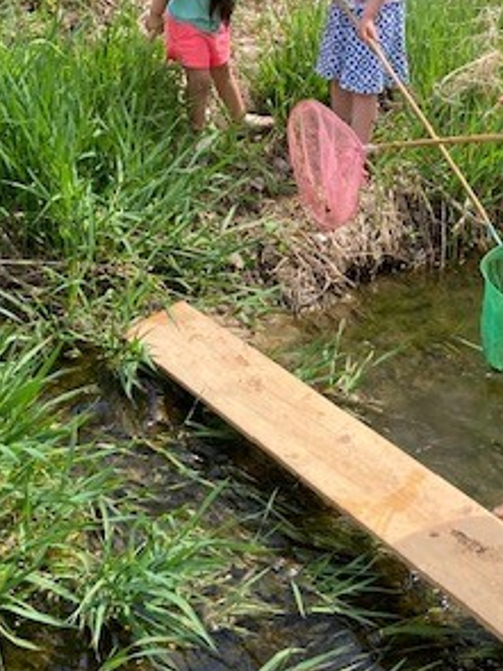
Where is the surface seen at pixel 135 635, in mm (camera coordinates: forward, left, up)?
(2794, 241, -628)

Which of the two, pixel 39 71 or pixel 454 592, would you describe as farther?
pixel 39 71

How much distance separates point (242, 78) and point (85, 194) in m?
1.27

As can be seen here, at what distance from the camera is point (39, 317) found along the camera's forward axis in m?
3.81

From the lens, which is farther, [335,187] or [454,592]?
[335,187]

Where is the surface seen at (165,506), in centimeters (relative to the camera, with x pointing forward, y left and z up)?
(326, 21, -42)

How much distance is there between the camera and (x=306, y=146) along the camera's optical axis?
388 centimetres

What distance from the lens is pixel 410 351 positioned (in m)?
4.12

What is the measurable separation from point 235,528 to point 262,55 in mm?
2373

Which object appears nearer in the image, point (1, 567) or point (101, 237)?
point (1, 567)

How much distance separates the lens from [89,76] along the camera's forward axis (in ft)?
13.9

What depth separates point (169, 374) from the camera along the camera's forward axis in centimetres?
362

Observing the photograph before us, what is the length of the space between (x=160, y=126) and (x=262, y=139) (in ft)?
1.56

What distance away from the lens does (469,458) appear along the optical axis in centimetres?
360

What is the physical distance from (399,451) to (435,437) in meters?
0.44

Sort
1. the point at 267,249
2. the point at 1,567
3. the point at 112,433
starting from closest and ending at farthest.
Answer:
the point at 1,567 < the point at 112,433 < the point at 267,249

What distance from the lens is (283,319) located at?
421cm

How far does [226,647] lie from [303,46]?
2.72 m

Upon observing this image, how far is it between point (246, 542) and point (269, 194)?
5.57 ft

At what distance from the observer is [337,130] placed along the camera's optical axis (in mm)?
3795

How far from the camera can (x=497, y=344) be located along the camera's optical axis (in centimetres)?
307

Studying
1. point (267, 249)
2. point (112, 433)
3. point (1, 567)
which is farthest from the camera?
point (267, 249)

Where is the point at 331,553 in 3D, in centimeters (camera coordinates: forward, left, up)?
(314, -19, -52)
